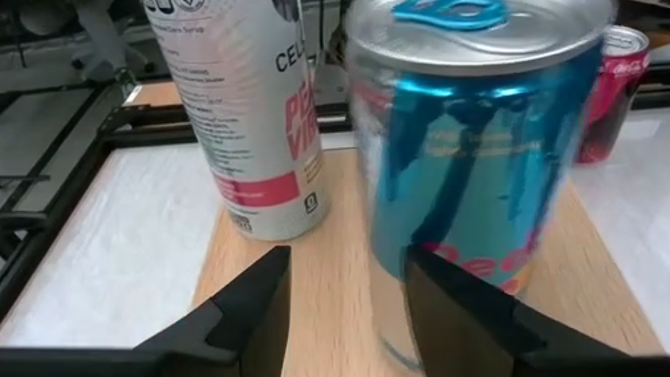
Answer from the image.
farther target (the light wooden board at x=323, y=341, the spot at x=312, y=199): The spot at x=312, y=199.
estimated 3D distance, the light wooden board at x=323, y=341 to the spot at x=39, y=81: 342cm.
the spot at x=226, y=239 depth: 23cm.
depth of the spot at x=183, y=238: 43cm.
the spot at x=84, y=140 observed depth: 222cm.
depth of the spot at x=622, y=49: 37cm.
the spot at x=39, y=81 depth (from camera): 281cm.
